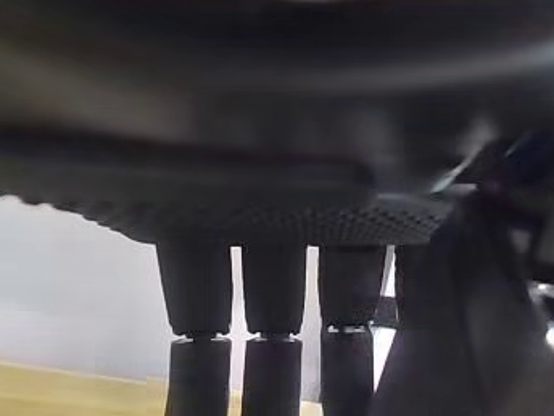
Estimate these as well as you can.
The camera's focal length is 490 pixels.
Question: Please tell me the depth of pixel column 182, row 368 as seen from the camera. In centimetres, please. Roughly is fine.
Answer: Depth: 13 cm.

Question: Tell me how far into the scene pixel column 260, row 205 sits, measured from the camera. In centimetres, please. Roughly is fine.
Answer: The depth is 7 cm.

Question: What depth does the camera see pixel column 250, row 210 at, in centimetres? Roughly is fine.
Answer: Depth: 7 cm.

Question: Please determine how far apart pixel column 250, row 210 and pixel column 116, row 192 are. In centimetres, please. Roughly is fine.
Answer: Straight line: 2 cm.

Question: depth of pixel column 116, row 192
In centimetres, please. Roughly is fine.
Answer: About 7 cm from the camera.

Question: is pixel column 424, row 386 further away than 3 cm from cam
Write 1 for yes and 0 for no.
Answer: 1

